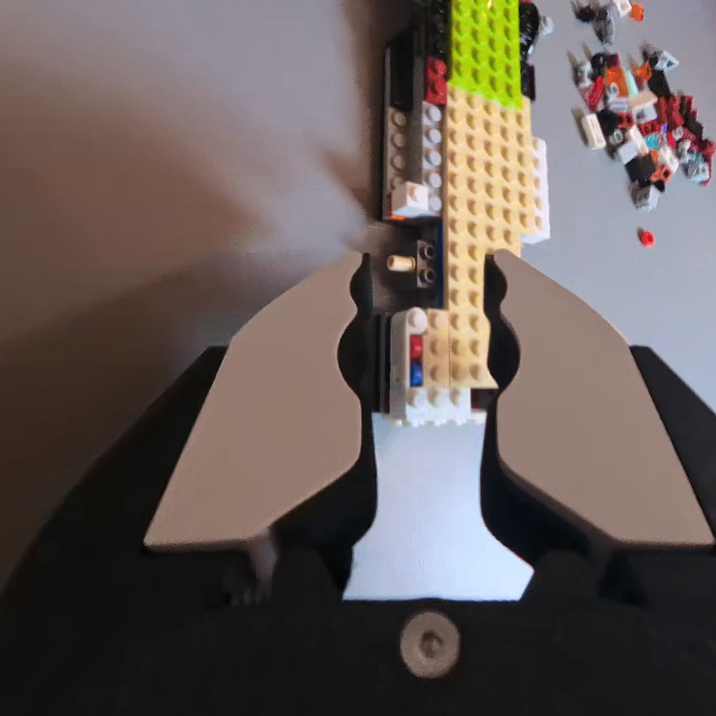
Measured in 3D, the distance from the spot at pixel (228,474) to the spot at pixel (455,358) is 9.6cm.
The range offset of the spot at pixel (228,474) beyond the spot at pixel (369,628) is 2.1cm.
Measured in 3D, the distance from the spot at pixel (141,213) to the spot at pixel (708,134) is 32.5cm.
